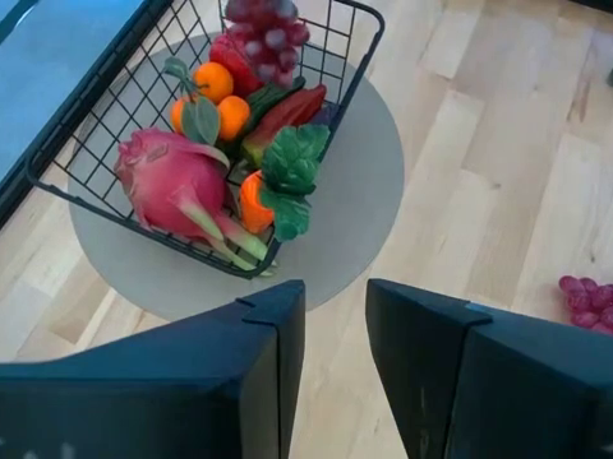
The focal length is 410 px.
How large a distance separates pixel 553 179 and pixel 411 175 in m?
0.161

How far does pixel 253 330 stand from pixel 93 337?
1.320 feet

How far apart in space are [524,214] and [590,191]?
0.085 m

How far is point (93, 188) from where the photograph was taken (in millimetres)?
457

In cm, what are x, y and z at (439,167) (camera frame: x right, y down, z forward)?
(15.2, -7.1, 47.6)

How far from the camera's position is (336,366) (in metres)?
0.396

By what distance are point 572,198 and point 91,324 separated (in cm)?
53.1

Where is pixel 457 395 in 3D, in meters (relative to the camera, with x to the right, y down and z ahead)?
(0.023, 0.025, 0.063)

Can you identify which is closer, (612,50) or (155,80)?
(155,80)

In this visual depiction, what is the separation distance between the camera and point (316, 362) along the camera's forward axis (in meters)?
0.397

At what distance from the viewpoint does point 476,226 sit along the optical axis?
0.450m

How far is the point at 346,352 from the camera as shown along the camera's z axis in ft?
1.315

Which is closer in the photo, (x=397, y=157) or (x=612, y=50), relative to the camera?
(x=397, y=157)

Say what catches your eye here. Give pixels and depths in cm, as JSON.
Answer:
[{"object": "pink radish", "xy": [171, 179], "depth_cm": 36.1}]

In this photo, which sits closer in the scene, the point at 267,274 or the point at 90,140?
the point at 267,274

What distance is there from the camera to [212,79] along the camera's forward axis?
0.428 m

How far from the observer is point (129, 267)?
0.426 metres

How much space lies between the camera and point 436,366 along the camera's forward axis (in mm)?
70
